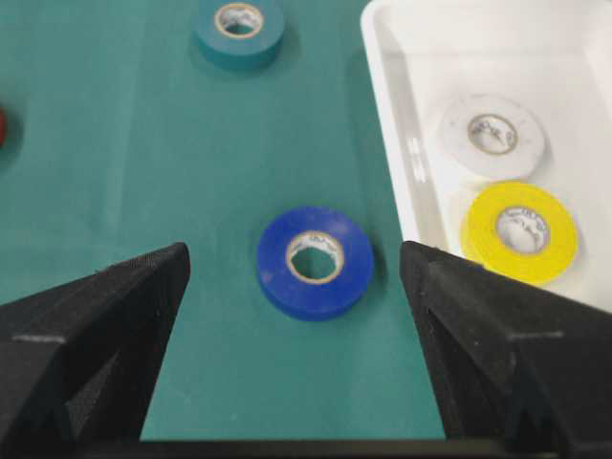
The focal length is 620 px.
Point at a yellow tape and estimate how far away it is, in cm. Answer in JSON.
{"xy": [519, 231], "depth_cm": 42.1}
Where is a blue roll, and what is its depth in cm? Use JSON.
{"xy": [304, 298], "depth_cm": 37.8}
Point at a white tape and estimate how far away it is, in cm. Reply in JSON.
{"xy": [493, 138], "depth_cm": 45.7}
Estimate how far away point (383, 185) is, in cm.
44.0
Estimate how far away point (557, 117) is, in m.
0.48
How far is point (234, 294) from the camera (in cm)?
39.3
